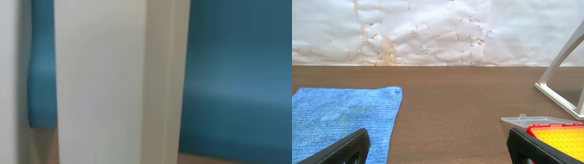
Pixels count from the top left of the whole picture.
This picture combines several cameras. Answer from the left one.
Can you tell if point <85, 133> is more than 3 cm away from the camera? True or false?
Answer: True.
